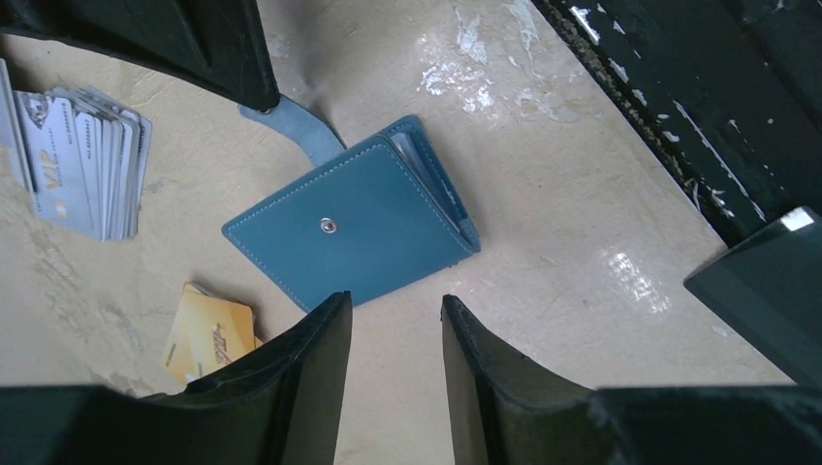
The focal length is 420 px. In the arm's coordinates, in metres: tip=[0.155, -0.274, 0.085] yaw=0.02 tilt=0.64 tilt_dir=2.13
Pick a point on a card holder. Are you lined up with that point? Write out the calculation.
Card holder: at (363, 228)
Where the gripper would land if it went straight down: (439, 256)
Offset right in the image ≈ -0.033 m
Offset up in the image ≈ 0.013 m
Image right, in the arm's axes = (cos(yaw), sin(yaw)) = (cos(0.02), sin(0.02)) = (1.000, 0.020)
Image up, in the arm's axes = (-sin(yaw), cos(yaw)) = (-0.020, 1.000)
Move = offset right · image right + offset up · image up = -0.033 · (1.000, 0.020) + 0.013 · (-0.020, 1.000) = (-0.033, 0.012) m
New position = tip + move = (0.155, -0.274) + (-0.033, 0.012) = (0.122, -0.262) m
Distance to move = √((-0.033)² + 0.012²) = 0.035 m
Lined up (within 0.02 m)? 0.035 ≥ 0.02, so no
